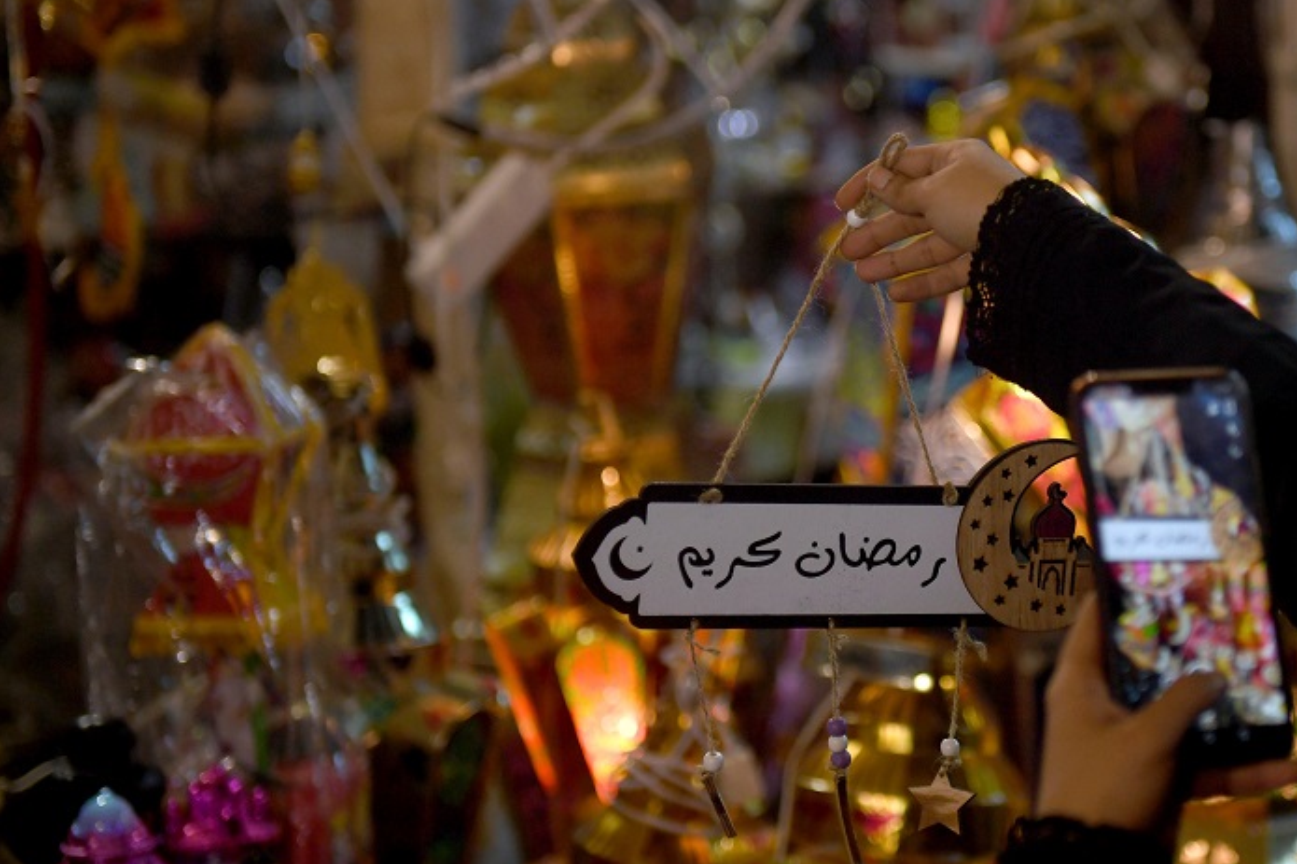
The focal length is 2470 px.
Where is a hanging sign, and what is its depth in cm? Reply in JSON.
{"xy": [829, 553], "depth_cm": 112.3}
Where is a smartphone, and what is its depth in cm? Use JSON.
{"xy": [1184, 547], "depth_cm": 98.8}
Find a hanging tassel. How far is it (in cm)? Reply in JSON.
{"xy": [840, 754], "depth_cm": 113.9}
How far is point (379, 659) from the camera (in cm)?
148.6
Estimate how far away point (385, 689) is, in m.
1.490
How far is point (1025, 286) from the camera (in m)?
1.165
